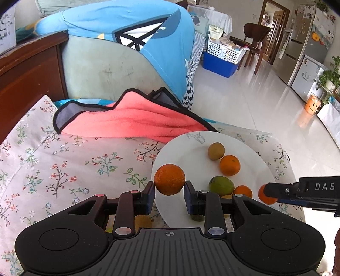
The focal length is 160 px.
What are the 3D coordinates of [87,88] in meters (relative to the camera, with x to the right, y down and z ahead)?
(-0.209, -0.147, 0.343)

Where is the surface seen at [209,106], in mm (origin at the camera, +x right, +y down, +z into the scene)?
(263, -267, 1019)

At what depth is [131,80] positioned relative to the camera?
31.4cm

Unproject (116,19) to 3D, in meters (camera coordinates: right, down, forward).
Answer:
(-0.106, -0.246, 0.221)

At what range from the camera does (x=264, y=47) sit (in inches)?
64.03

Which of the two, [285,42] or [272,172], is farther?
[285,42]

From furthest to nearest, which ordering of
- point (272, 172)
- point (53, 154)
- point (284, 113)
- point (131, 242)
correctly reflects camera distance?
point (284, 113)
point (272, 172)
point (53, 154)
point (131, 242)

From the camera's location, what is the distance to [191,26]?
0.782ft

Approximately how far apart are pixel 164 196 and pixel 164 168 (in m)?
0.06

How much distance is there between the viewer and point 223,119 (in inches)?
36.87

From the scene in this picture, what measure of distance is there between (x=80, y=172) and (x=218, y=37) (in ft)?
5.41

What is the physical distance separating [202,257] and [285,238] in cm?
3.7

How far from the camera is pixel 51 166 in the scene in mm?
199

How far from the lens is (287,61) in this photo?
2.03m

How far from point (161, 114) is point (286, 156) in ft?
0.99

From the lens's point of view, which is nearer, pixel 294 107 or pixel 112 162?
pixel 112 162

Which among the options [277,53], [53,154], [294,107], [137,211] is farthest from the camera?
[277,53]

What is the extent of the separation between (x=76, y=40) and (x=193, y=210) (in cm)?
40.0

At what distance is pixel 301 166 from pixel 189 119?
980mm

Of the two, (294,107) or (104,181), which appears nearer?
(104,181)

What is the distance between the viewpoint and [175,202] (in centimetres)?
18.7

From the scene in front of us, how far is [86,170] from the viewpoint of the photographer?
208 mm

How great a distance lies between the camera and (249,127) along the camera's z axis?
932mm
